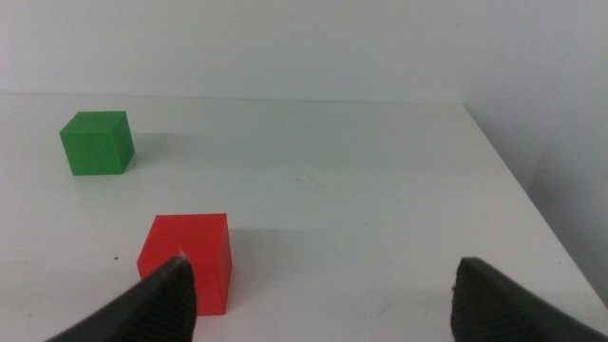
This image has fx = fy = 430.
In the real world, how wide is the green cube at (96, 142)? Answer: 2.7 inches
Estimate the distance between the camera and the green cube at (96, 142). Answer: 16.8 inches
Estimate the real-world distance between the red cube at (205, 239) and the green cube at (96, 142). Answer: 8.3 inches
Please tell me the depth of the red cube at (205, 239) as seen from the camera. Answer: 11.3 inches
